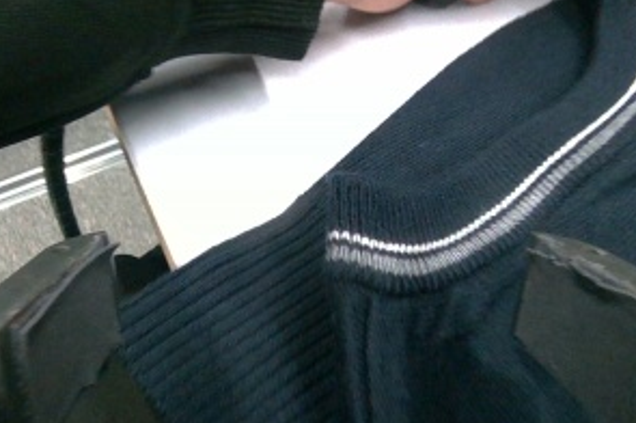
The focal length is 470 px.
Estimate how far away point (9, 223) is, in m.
1.047
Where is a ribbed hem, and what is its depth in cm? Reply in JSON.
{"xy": [257, 20], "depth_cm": 15.9}
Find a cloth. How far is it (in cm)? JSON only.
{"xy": [339, 376], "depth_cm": 11.0}
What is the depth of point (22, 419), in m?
0.064
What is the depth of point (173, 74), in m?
0.194
